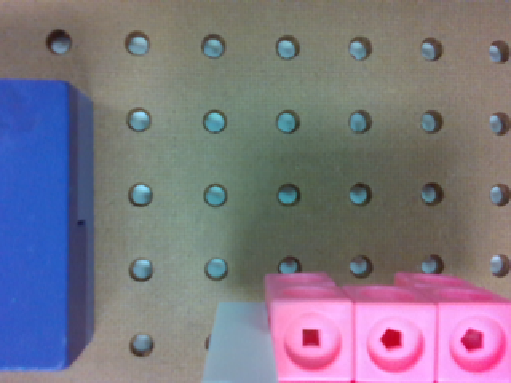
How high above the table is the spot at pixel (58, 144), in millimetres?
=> 30 millimetres.
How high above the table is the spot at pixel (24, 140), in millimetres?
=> 30 millimetres.
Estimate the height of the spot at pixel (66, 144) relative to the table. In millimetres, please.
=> 30 millimetres.
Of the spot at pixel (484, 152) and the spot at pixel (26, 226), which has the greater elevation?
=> The spot at pixel (26, 226).
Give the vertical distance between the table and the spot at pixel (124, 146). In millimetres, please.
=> 0 millimetres.
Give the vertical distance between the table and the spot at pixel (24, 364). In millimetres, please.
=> 30 millimetres.
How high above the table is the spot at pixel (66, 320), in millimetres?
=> 29 millimetres.
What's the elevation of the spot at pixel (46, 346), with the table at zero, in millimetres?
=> 30 millimetres.
